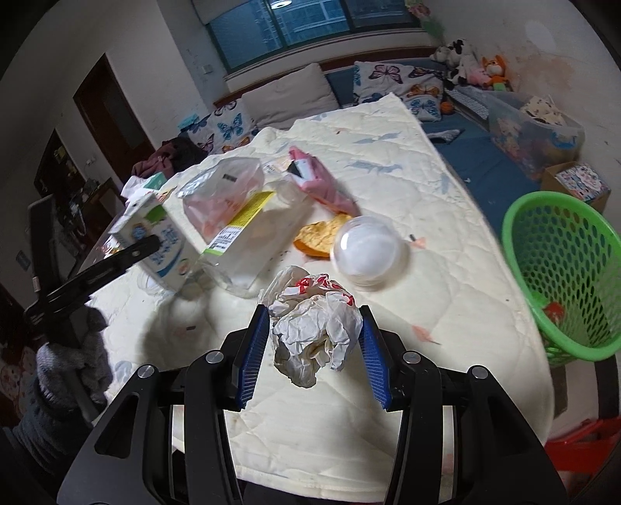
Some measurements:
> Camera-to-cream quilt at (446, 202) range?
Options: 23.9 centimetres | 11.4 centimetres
23.9 centimetres
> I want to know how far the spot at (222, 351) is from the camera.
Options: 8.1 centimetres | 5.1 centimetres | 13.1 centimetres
8.1 centimetres
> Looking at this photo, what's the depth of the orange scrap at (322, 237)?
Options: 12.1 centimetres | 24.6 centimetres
24.6 centimetres
